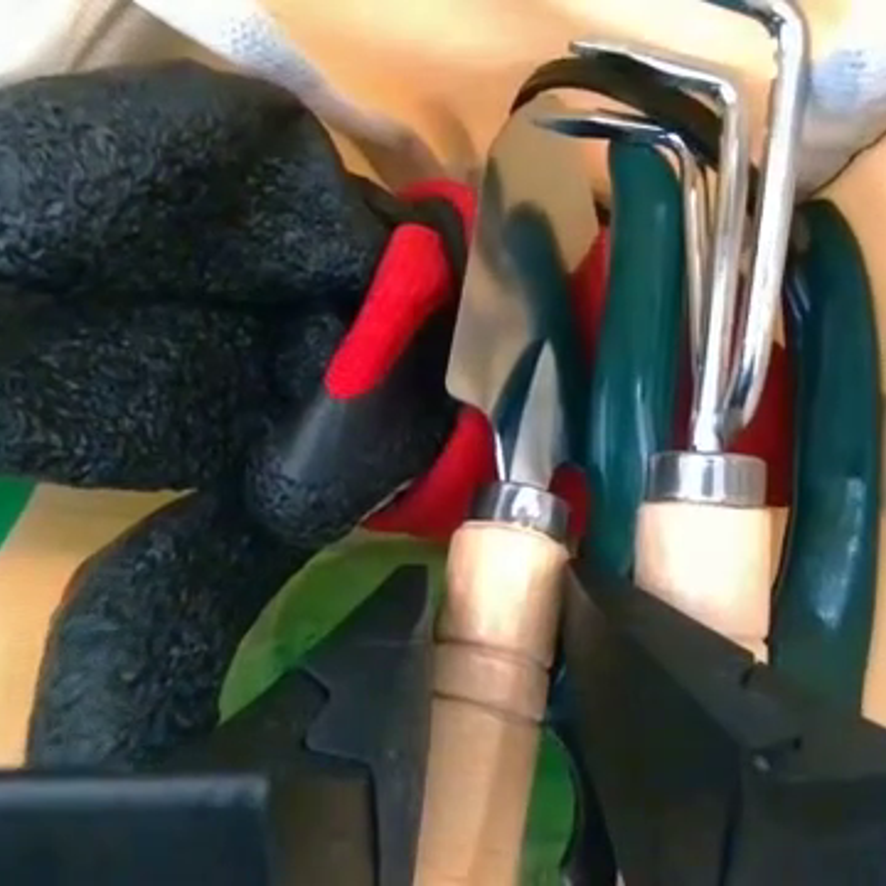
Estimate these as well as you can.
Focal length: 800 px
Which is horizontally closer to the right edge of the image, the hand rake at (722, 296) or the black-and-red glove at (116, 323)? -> The hand rake.
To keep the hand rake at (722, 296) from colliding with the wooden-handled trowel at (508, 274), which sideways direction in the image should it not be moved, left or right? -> Left.
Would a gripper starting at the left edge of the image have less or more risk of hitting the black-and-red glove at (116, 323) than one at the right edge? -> More.
